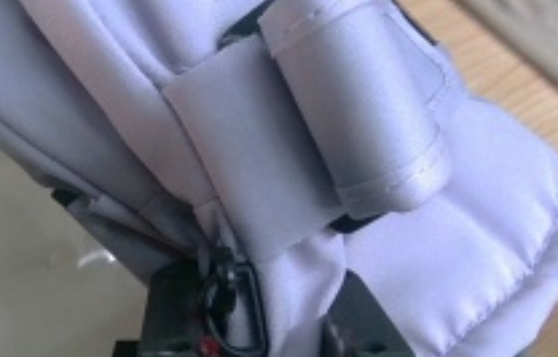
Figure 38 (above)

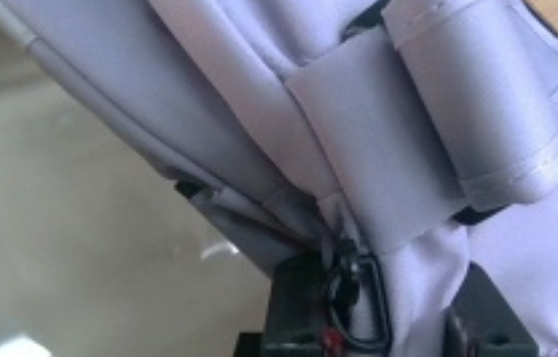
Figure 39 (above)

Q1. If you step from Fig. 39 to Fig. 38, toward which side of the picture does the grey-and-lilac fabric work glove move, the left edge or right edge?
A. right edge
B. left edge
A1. B. left edge

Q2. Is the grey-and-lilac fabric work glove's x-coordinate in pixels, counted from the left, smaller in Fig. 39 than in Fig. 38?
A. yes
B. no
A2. B. no

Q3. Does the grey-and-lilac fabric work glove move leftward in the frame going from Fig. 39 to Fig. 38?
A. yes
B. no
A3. A. yes

